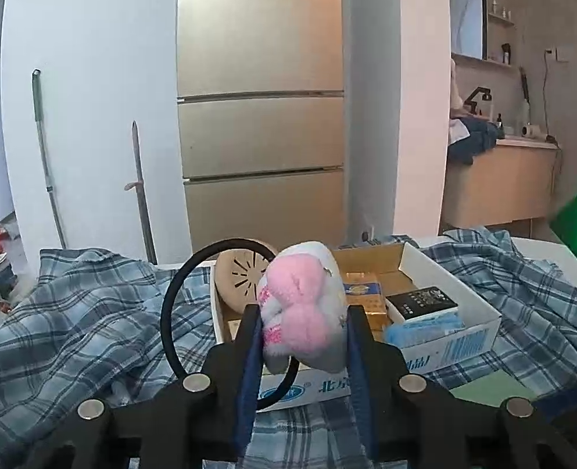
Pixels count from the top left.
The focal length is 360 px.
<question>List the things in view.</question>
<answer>There is a gripper, a pink and white item, a black ring, a white box with packets in it, a plaid cloth, a beige panelled unit and a counter in the background.</answer>
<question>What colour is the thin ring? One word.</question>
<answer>Black</answer>
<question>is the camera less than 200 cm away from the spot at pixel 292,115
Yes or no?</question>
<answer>Yes</answer>
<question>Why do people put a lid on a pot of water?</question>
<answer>A lid traps heat, so the water boils sooner.</answer>
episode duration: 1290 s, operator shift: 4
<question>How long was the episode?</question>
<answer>1290 seconds</answer>
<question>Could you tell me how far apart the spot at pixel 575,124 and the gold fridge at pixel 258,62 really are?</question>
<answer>Approximately 174.5 cm</answer>
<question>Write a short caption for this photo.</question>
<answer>A gripper holds a soft-looking item in front of an open box on a rumpled cloth.</answer>
